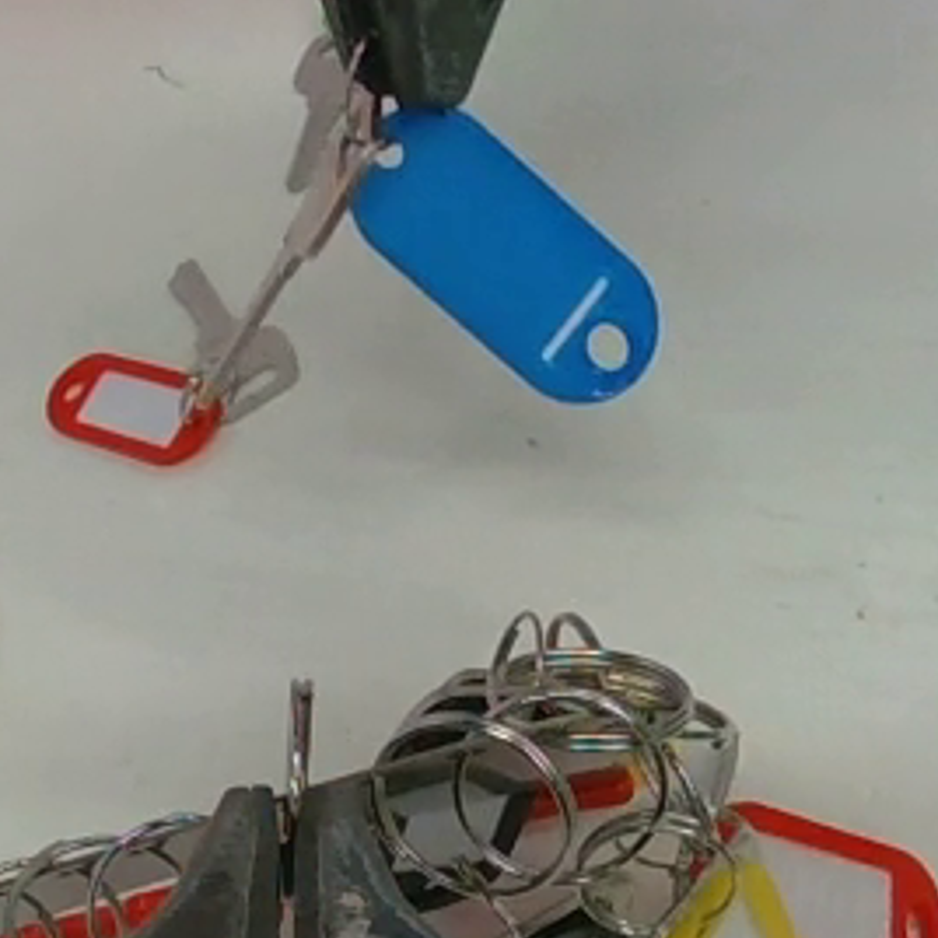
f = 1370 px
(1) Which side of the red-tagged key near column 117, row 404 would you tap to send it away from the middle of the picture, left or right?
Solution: right
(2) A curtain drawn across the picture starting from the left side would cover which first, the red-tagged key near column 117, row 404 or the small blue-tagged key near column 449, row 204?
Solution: the red-tagged key
